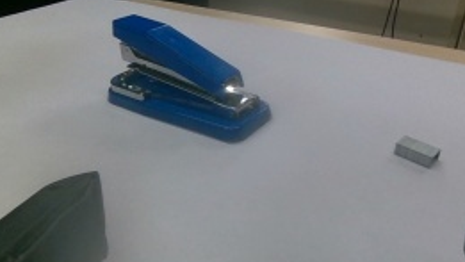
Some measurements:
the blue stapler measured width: 6 cm
